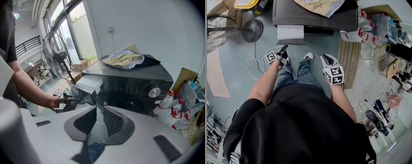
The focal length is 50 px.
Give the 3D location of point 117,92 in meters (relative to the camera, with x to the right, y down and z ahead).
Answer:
(0.093, 0.063, 0.327)

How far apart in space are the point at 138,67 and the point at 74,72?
1583mm

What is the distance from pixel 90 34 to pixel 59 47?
2037 mm

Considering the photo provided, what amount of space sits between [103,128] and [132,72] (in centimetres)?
95.4

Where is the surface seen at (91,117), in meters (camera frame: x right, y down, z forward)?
(-0.019, 0.066, 0.087)

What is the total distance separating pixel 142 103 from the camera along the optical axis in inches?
10.97

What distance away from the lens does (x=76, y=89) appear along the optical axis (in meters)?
0.32

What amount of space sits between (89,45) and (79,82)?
57.28 inches

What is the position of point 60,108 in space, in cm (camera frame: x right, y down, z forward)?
(-23.7, 15.4, 23.1)

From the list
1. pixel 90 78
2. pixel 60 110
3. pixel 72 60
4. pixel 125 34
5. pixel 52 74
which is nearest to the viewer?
pixel 60 110

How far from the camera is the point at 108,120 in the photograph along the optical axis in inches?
3.44

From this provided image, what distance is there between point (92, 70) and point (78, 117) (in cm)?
36.3

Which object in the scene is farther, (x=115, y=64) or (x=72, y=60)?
(x=72, y=60)

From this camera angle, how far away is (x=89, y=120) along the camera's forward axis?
0.264ft

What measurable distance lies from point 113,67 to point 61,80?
9.925 feet

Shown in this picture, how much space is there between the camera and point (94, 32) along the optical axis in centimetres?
74.9

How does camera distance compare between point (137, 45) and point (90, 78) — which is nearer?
point (90, 78)

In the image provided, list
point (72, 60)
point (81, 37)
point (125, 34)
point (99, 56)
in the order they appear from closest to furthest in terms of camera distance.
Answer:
1. point (125, 34)
2. point (99, 56)
3. point (81, 37)
4. point (72, 60)

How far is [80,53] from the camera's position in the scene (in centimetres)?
168.4

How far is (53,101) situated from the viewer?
0.23 metres

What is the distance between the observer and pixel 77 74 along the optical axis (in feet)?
4.37

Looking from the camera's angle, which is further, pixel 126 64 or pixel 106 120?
pixel 126 64

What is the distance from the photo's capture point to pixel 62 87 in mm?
1844
